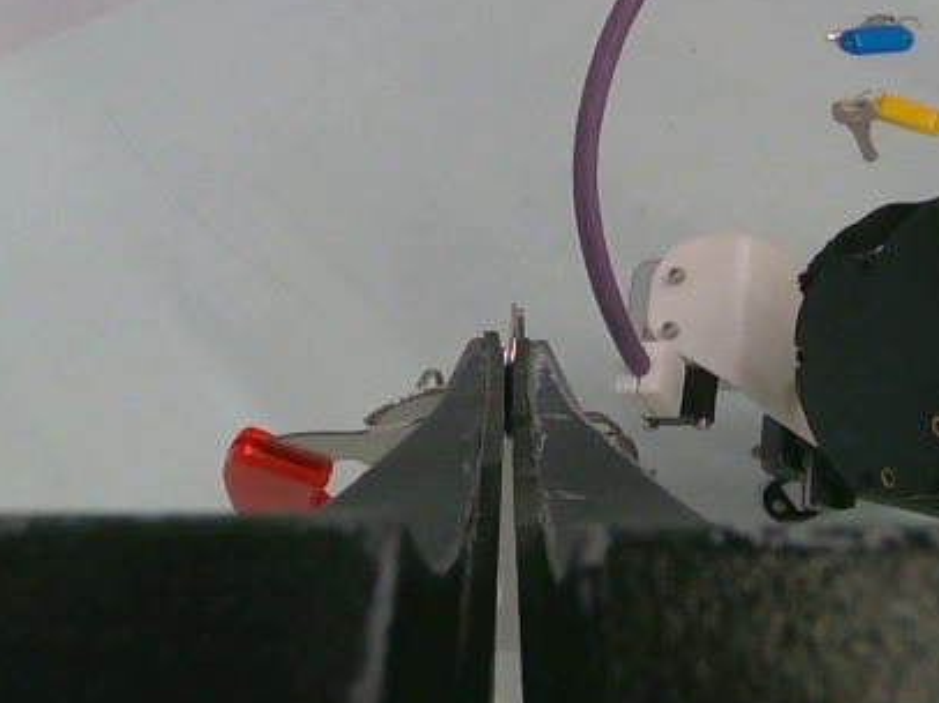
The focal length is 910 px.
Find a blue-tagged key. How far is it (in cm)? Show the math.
Pixel: (877, 35)
Edges: (829, 34), (912, 34)
Size in pixels = 912 - 829 = 83 px
Physical size ≈ 5.5 cm
Distance from the camera = focal length × physical size / size in pixels = 910 × 5.5 / 83 = 60.3 cm
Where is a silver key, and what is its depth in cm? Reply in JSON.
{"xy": [852, 112], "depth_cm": 56.4}
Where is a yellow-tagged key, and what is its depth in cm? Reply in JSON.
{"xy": [914, 116], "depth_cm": 55.6}
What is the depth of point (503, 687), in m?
0.10
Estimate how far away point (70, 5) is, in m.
0.67
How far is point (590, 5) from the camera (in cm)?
65.2
